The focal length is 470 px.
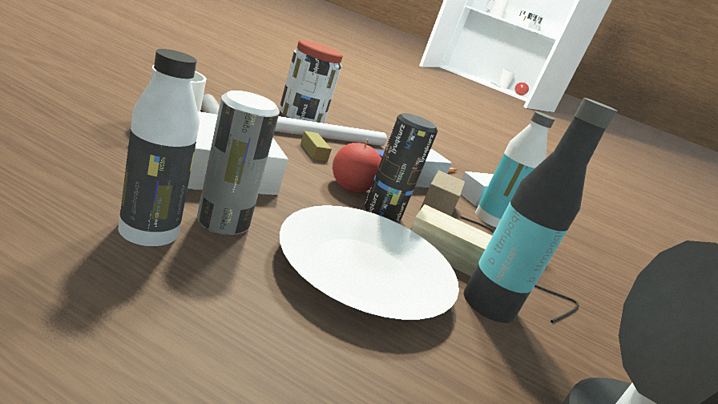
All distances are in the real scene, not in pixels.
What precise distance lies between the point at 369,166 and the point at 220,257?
25.9cm

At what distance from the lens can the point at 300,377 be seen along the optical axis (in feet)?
1.101

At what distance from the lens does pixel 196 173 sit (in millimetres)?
512

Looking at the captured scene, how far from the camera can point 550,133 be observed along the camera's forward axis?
168.3 centimetres

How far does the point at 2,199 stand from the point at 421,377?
0.385 m

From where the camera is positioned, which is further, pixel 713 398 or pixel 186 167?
pixel 186 167

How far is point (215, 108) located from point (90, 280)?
1.308 feet

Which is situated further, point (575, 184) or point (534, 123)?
point (534, 123)

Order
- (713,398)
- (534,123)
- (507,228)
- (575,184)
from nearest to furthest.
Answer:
(713,398), (575,184), (507,228), (534,123)

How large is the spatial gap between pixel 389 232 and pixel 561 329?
216 millimetres

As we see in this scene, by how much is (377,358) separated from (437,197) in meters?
0.328

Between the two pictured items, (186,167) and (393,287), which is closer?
(186,167)

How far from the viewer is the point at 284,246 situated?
43.7 cm

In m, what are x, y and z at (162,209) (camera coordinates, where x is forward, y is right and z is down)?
(0.398, -0.168, 0.006)

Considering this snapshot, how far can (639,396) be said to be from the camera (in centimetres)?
32.8

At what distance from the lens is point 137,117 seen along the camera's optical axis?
0.364 meters

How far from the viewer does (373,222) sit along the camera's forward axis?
0.553m

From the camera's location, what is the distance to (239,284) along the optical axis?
0.404 metres

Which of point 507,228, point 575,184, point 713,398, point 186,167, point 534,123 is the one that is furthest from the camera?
point 534,123

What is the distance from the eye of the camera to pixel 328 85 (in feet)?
2.718

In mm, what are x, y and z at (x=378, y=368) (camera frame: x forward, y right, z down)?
(369, 16, 132)

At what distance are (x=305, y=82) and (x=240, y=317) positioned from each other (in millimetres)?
535

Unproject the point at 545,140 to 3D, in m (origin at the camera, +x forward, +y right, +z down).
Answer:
(0.668, 0.267, -0.088)
